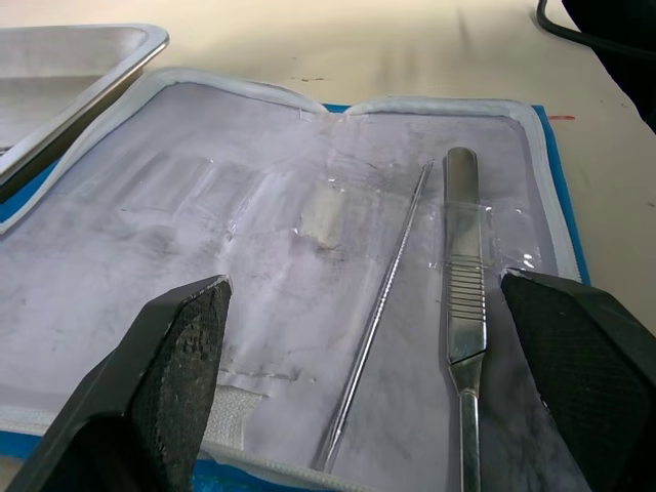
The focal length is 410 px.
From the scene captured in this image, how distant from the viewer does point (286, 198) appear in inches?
5.48

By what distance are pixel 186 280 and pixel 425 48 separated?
0.697ft

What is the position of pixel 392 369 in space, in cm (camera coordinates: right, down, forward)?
(1.5, 2.8, 9.0)

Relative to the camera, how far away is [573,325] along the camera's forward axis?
0.229 feet

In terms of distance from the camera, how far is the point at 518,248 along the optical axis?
11.1 centimetres

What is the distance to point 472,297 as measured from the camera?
10.1cm

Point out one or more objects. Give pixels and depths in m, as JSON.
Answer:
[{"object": "flat metal handle", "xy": [461, 278], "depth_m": 0.106}, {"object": "thin probe", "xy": [380, 306], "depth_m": 0.103}]

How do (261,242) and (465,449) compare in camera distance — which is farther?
(261,242)

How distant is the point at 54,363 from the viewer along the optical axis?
97 mm

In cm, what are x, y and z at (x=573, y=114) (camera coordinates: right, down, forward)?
(10.5, -5.6, 16.8)

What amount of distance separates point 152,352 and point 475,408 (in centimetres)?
6.4

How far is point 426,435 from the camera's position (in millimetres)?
79

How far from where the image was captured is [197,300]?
0.081 meters

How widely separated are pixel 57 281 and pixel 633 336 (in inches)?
5.53

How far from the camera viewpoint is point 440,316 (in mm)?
99

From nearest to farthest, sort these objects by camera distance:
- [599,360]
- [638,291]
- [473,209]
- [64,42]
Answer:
[599,360]
[638,291]
[473,209]
[64,42]

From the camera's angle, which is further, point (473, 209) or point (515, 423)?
point (473, 209)

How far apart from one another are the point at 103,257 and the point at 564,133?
0.175 metres
